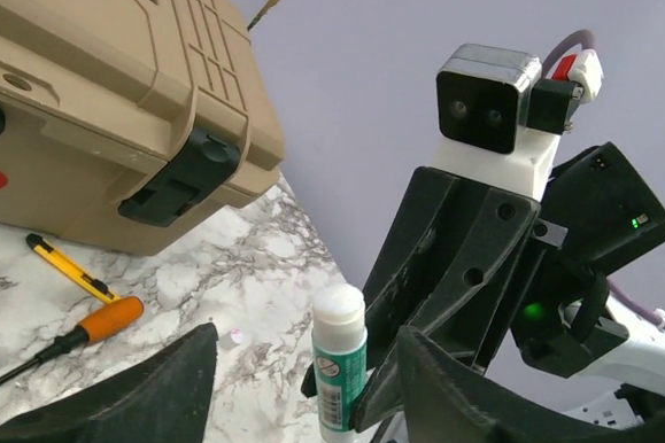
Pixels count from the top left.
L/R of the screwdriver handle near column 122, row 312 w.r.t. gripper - Left
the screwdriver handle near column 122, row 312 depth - 41.9 centimeters
